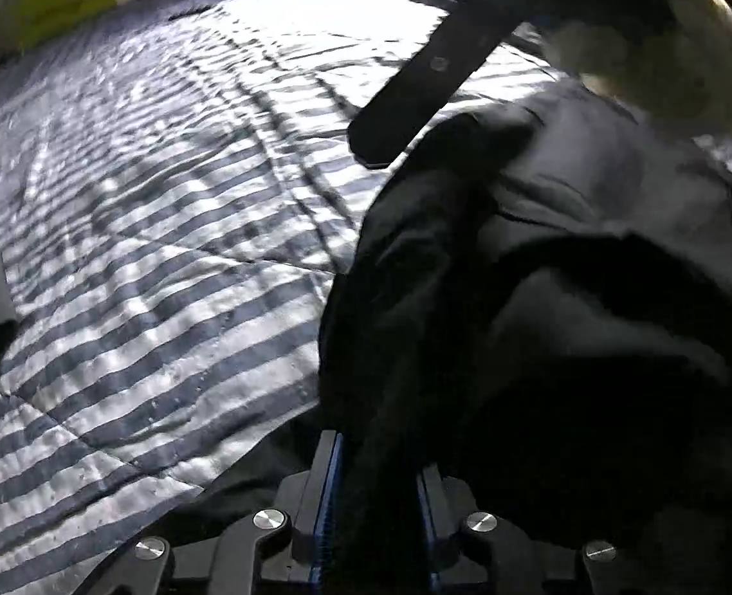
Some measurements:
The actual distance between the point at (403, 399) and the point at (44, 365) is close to 18 centimetres.
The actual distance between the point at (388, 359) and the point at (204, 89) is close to 31 centimetres.
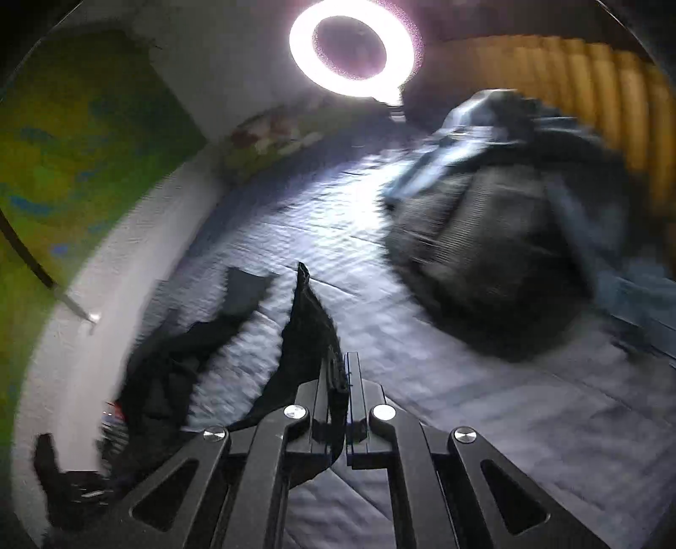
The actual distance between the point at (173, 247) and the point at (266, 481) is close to 132 centimetres.
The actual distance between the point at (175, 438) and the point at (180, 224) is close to 111 centimetres.
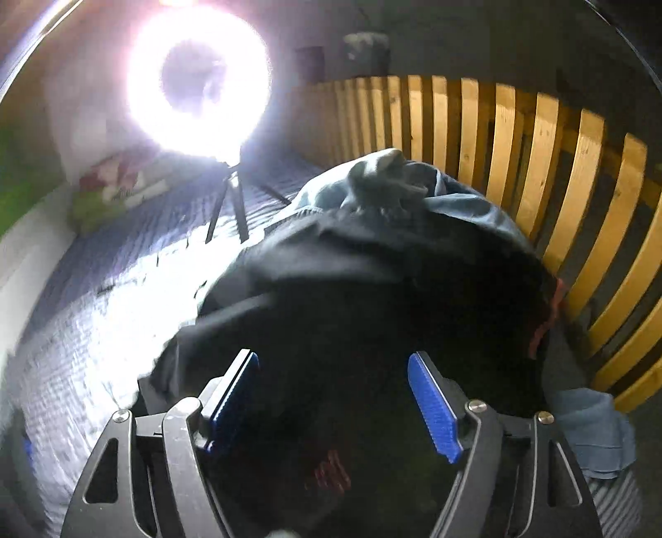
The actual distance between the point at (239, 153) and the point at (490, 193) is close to 39 centimetres.
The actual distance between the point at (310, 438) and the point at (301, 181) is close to 59 centimetres.
